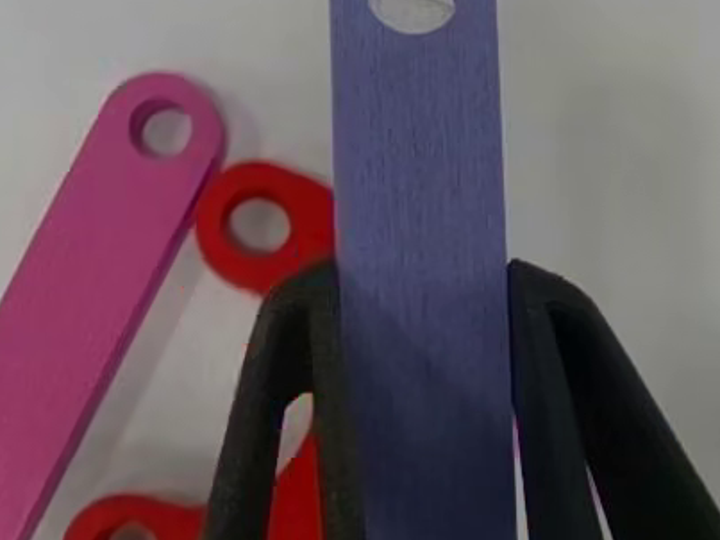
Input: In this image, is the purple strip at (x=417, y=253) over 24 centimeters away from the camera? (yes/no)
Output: No
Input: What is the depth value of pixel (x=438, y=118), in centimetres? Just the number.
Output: 12.2
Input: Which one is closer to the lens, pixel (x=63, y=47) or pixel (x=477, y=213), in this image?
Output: pixel (x=477, y=213)
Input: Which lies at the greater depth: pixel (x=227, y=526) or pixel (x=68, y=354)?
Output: pixel (x=68, y=354)
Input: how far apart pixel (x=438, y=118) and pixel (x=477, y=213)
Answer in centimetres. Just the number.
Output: 1.1
